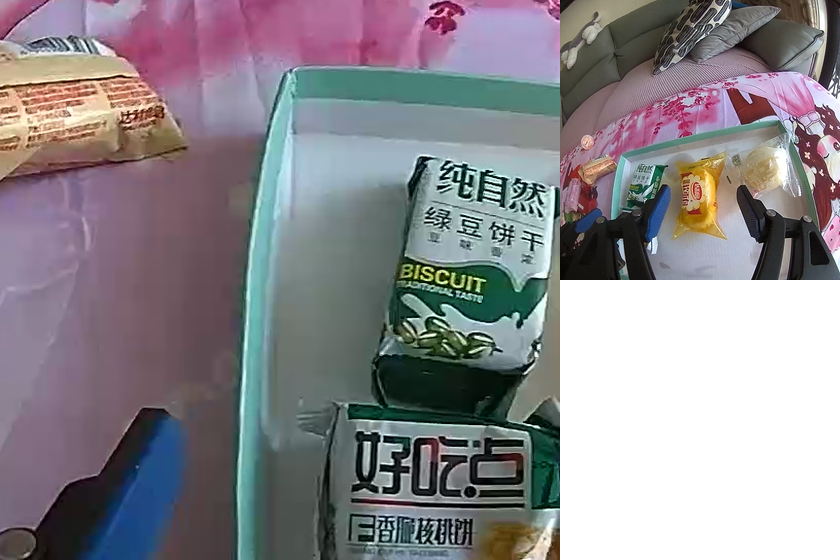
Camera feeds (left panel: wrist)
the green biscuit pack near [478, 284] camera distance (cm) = 15.6
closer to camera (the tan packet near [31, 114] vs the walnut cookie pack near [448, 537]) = walnut cookie pack
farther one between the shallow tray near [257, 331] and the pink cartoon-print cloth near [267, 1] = pink cartoon-print cloth
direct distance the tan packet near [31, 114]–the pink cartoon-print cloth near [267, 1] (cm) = 11.8
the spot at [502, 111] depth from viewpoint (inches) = 7.6
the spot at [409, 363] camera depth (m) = 0.153
